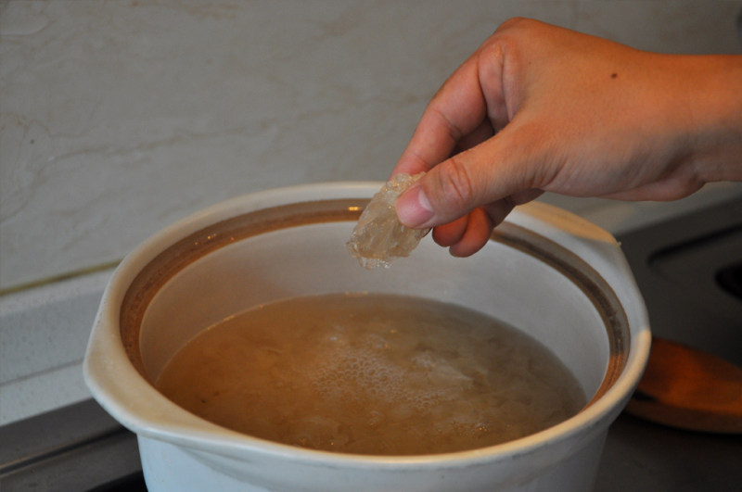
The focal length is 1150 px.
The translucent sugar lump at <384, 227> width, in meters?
0.031 m
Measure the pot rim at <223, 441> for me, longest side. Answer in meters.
0.227 m
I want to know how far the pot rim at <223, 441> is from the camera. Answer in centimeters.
43.5 cm
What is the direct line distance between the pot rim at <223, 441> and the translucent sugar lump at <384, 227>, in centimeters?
15.3 cm
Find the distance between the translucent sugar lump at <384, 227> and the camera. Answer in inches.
21.6 in
